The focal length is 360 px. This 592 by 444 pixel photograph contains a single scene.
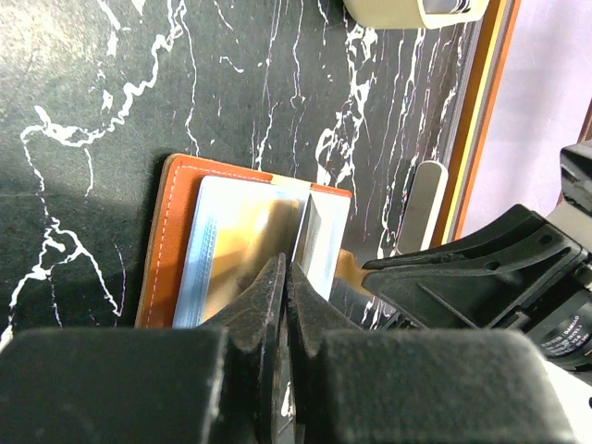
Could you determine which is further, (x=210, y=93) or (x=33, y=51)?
(x=210, y=93)

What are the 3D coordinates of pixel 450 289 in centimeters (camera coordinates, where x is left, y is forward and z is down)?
(-10.6, 23.7, 4.2)

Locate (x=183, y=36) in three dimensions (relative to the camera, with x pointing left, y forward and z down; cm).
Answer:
(3.4, 11.6, -6.1)

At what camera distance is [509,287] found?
0.740ft

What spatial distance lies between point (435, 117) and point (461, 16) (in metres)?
0.191

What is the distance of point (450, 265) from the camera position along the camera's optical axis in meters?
0.234

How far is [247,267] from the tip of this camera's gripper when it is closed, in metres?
0.023

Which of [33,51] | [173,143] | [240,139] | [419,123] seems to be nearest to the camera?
[33,51]

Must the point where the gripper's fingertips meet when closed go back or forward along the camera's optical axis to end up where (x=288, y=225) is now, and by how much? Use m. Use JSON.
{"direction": "forward", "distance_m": 0.035}

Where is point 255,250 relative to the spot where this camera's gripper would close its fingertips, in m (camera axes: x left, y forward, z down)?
(0.014, 0.018, -0.007)

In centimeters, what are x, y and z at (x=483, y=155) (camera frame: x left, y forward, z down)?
(-34.7, 64.5, -12.3)

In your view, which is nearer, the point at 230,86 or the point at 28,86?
the point at 28,86

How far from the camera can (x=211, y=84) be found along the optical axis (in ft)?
0.430

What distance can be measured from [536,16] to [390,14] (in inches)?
22.11

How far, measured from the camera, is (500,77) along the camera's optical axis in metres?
0.588

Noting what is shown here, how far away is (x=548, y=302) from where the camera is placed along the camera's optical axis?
0.221 meters

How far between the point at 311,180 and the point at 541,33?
59.3 centimetres

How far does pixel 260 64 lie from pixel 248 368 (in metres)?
0.134

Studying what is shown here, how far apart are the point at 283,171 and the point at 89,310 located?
0.349ft

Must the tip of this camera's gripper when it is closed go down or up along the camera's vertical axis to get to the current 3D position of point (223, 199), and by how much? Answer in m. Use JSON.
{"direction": "up", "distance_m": 0.029}

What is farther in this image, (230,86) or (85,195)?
(230,86)

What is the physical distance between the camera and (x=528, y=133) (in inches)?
24.00

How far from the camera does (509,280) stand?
0.224m

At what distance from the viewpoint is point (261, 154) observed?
165mm

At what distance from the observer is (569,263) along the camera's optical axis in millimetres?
209

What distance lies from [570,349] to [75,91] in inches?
11.86

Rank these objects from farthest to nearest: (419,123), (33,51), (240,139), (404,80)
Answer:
(419,123), (404,80), (240,139), (33,51)
